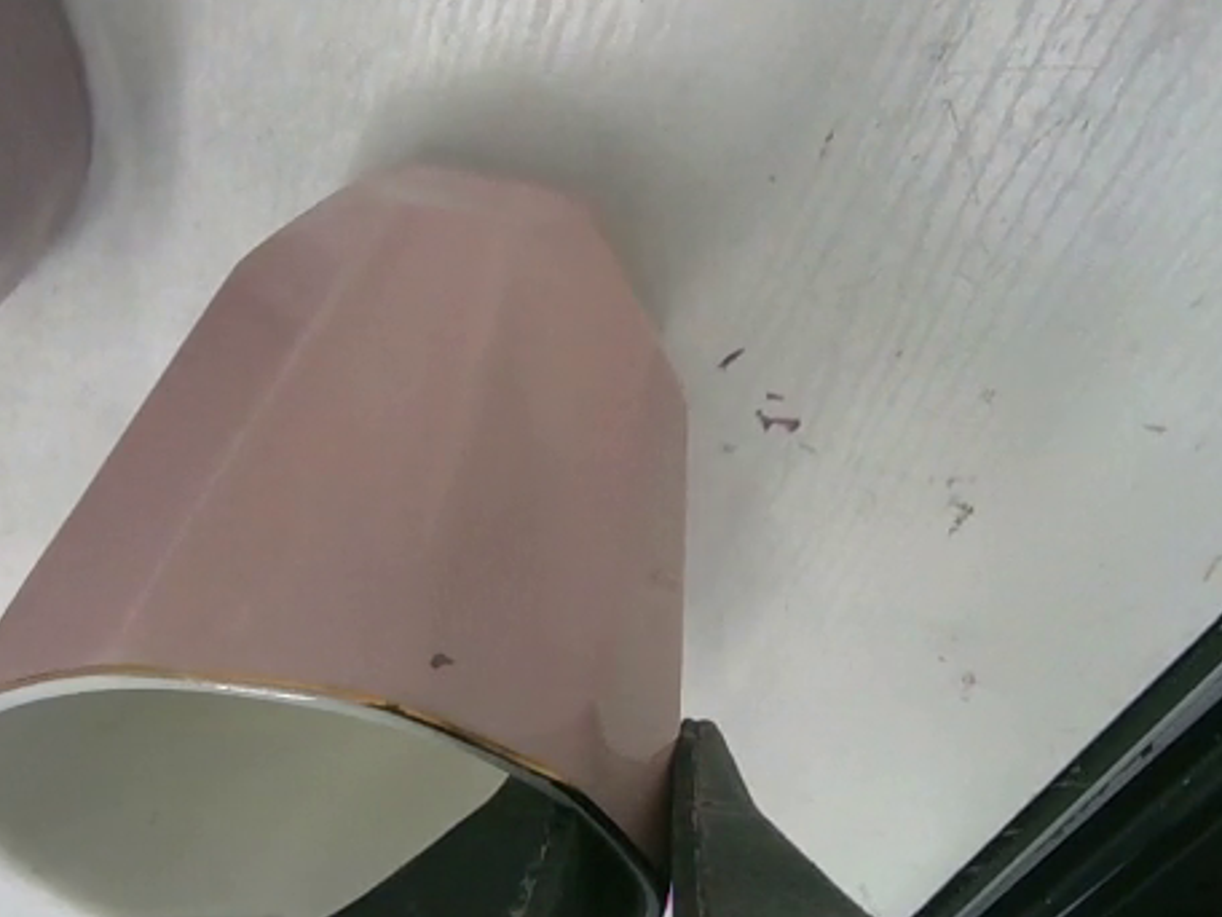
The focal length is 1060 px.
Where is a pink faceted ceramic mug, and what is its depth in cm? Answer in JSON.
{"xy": [363, 583], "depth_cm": 10.0}
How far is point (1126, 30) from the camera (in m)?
0.158
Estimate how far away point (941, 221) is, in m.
0.179
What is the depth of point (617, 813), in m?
0.110
